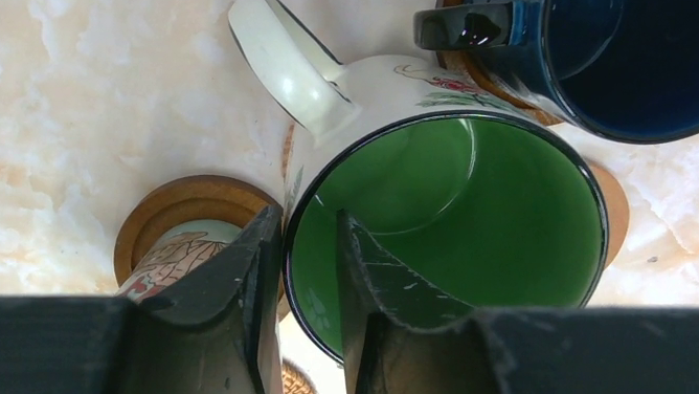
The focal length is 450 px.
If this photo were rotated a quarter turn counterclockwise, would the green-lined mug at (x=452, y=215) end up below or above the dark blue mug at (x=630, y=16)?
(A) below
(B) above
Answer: A
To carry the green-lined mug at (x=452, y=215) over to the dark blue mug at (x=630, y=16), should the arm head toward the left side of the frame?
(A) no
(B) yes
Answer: A
